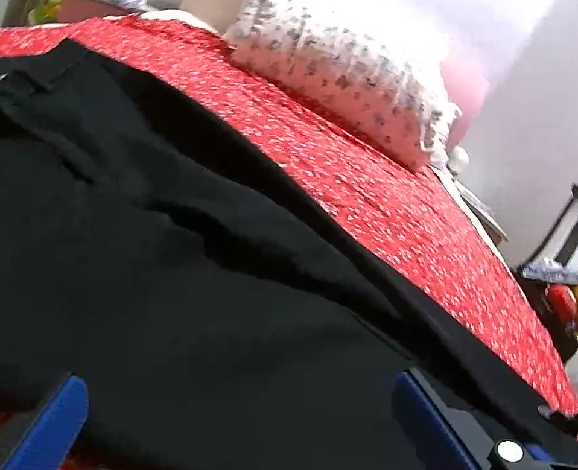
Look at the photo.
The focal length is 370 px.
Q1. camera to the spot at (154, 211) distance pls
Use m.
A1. I'd say 0.25 m.

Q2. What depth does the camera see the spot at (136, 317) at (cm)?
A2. Estimated at 17 cm.

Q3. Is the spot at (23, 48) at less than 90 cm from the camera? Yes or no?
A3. Yes

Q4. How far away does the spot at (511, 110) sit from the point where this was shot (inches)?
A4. Depth: 69 in.

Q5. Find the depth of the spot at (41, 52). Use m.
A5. Roughly 0.41 m from the viewpoint.

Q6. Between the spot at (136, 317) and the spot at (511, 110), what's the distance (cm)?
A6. Best guess: 223 cm.

